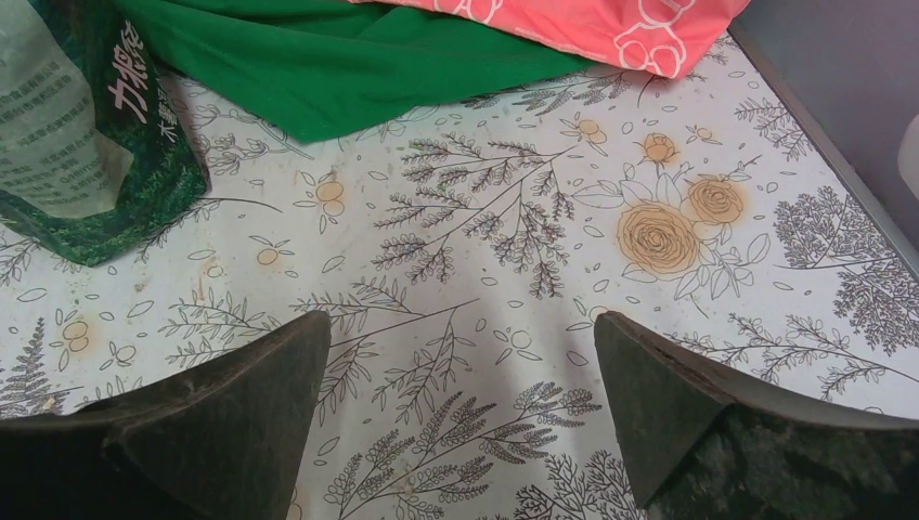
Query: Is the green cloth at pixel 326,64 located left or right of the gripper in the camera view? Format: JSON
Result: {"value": "left"}
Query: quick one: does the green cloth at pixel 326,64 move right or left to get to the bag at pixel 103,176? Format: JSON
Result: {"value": "left"}
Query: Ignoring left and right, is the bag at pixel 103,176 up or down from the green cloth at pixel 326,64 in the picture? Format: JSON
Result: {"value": "down"}
